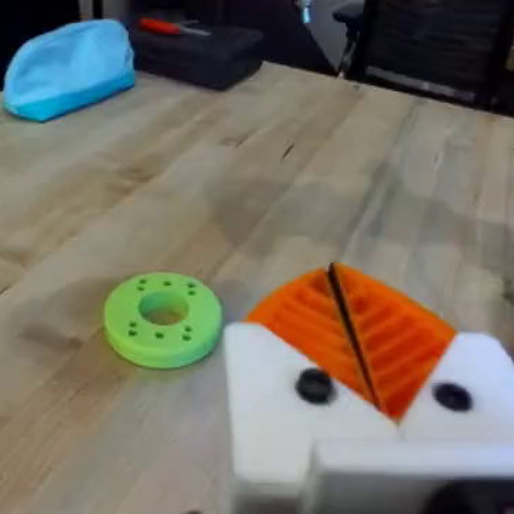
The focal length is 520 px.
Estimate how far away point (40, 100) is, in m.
0.67
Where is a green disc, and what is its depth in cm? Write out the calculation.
Location: (163, 309)
Opposite edges: (104, 320), (220, 320)
Apparent size = 220 - 104 = 116 px
Physical size ~ 8.4 cm
Distance = focal length * physical size / apparent size = 520 * 8.4 / 116 = 37.7 cm
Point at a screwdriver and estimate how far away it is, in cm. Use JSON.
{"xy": [163, 27], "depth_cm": 82.4}
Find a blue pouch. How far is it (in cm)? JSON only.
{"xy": [70, 66], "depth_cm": 70.1}
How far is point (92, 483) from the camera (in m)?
0.30
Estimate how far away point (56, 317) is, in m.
0.40
